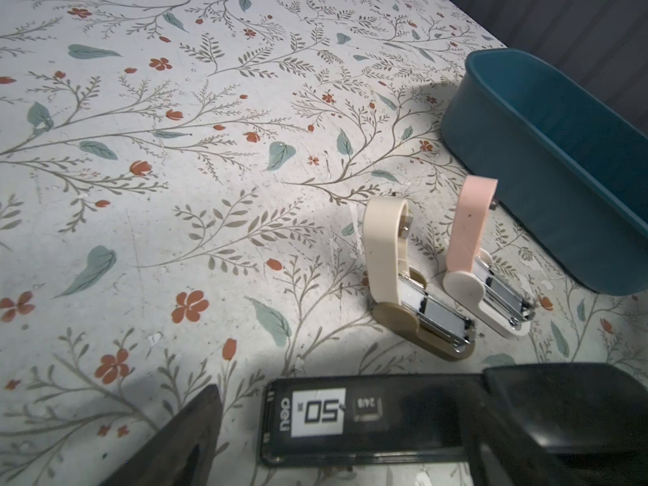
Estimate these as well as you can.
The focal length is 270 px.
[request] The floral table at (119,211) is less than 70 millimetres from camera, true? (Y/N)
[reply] N
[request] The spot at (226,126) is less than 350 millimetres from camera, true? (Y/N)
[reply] Y
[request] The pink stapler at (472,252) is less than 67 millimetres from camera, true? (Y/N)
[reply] N
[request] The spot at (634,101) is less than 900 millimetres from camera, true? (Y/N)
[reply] Y
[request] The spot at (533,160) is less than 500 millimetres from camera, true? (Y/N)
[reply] Y
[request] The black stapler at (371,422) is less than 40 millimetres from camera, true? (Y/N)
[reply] N
